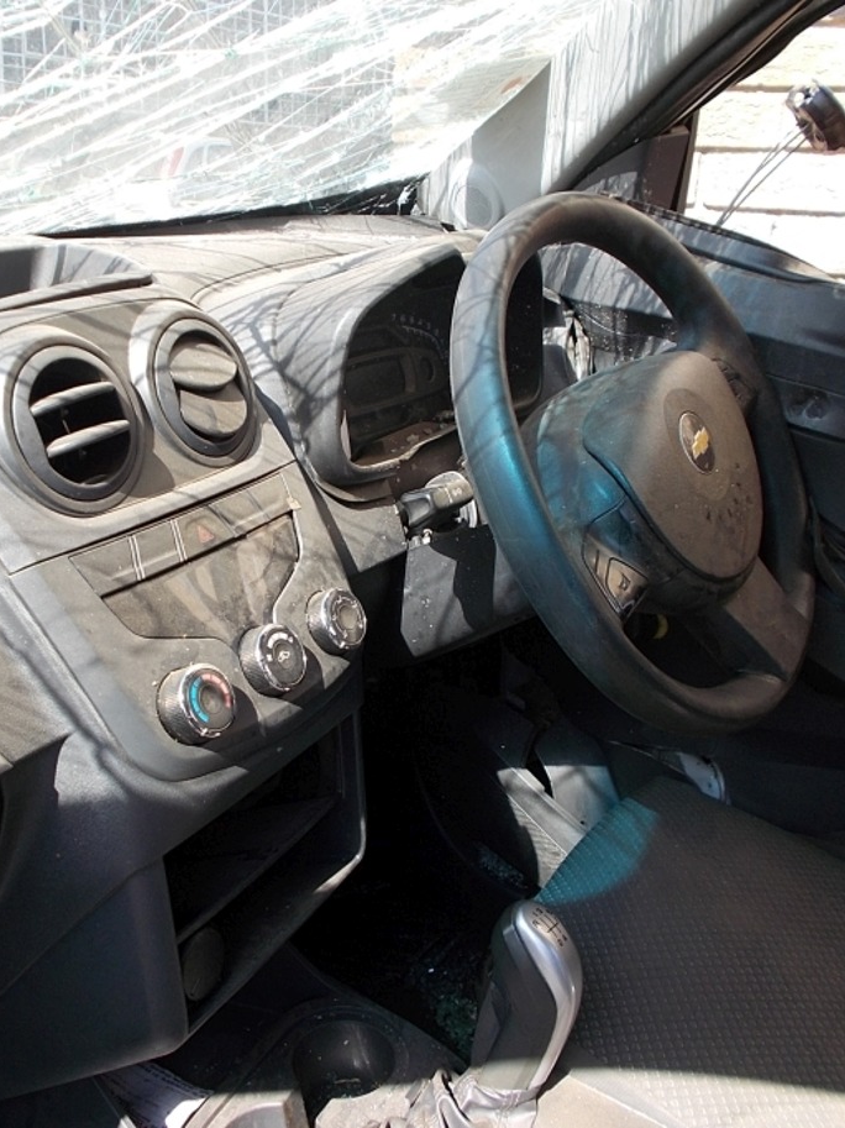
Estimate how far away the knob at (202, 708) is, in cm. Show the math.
Edge pixels: (197, 663), (197, 744)
Physical size ~ 3.9 cm
Size in the image = 744 - 663 = 81 px
Focal length ~ 1130 px
Distance from the camera = focal length * physical size / size in the image = 1130 * 3.9 / 81 = 54.4 cm
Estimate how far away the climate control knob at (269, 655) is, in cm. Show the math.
Edge pixels: (274, 623), (274, 695)
Physical size ~ 3.8 cm
Size in the image = 695 - 623 = 72 px
Distance from the camera = focal length * physical size / size in the image = 1130 * 3.8 / 72 = 59.6 cm
